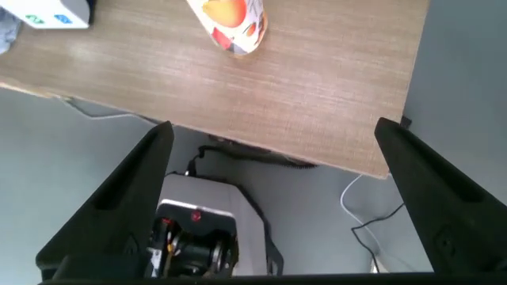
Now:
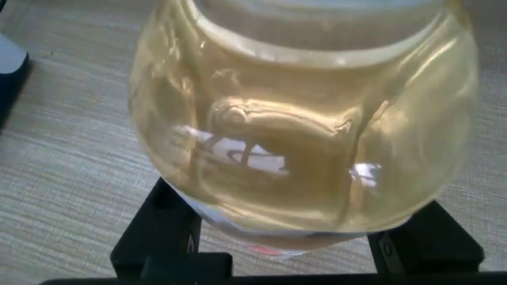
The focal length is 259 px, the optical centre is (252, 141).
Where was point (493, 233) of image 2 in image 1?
[342, 34]
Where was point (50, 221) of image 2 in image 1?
[135, 45]
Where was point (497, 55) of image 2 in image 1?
out of view
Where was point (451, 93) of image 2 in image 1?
out of view
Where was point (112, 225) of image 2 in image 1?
[164, 44]
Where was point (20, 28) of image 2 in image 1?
out of view
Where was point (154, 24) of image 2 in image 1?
out of view
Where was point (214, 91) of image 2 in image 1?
out of view
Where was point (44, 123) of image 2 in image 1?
out of view
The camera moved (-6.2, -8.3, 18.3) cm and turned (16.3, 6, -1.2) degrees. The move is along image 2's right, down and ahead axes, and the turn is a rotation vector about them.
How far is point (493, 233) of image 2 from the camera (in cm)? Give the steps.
Match in image 1: (342, 34)
Lens distortion: small
Corrected for the turn = (342, 34) rotated by (-16.3, -6, 1.2) degrees = (309, 116)
Disparity in x = 309 - 493 = -184 px
Pixels from centre = 309 - 252 = 57 px
Depth = (focal length * move right - pixels from centre * move ahead) / disparity = (259 * (-6.2) - 57 * 18.3) / (-184) = (-1605.8 - 1043.1) / (-184) = -2648.9 / (-184) = 14.4 cm
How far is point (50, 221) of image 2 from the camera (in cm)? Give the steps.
Match in image 1: (135, 45)
Lens distortion: small
Corrected for the turn = (135, 45) rotated by (-16.3, -6, 1.2) degrees = (111, 117)
Disparity in y = 117 - 221 = -104 px
Pixels from centre = 117 - 141 = -24 px
Depth = (focal length * move down - pixels from centre * move ahead) / disparity = (259 * (-8.3) - (-24) * 18.3) / (-104) = (-2149.7 - (-439.2)) / (-104) = -1710.5 / (-104) = 16.4 cm
